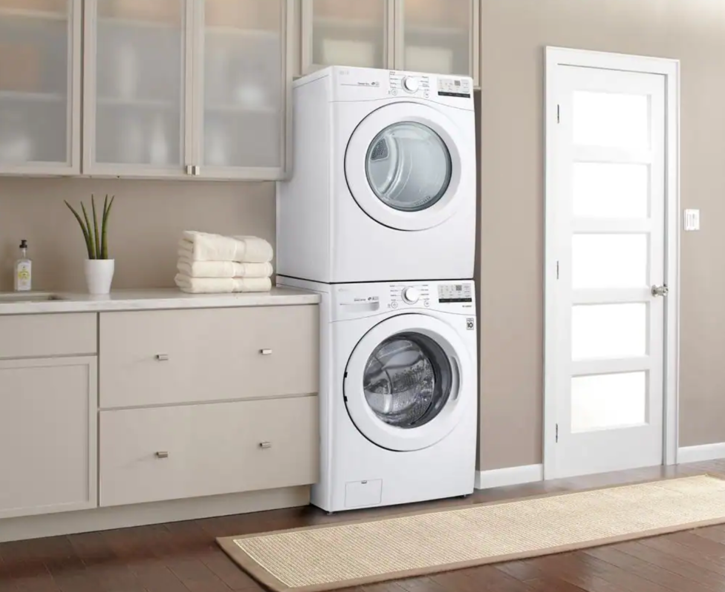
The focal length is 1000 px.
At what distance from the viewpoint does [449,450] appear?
13.3 feet

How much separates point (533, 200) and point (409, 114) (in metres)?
0.81

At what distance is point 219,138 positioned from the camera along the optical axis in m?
3.91

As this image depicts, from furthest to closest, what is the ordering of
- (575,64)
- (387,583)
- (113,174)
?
1. (575,64)
2. (113,174)
3. (387,583)

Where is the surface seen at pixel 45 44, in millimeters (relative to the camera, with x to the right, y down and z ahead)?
(-1145, -906, 3625)

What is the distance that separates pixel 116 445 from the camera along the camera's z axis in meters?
3.54

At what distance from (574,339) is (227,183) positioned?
67.7 inches

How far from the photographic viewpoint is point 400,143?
3961 millimetres

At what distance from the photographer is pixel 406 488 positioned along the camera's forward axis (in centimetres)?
398

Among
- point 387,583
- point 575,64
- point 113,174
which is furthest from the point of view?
point 575,64

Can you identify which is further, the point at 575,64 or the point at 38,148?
the point at 575,64

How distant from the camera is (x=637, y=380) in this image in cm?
476

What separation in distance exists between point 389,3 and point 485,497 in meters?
2.07

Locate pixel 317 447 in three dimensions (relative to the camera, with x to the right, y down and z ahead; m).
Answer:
(-0.17, 0.59, 3.90)

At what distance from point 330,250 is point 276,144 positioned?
1.71ft

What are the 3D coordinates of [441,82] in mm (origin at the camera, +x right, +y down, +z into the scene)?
(313, -849, 4004)

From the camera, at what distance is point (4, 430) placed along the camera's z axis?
11.1 feet

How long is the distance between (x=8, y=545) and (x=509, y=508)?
186cm

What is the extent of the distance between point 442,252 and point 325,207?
20.9 inches

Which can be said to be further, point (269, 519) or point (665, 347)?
point (665, 347)

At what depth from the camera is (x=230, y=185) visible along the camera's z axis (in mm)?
4219

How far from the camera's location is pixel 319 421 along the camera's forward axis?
3895 mm
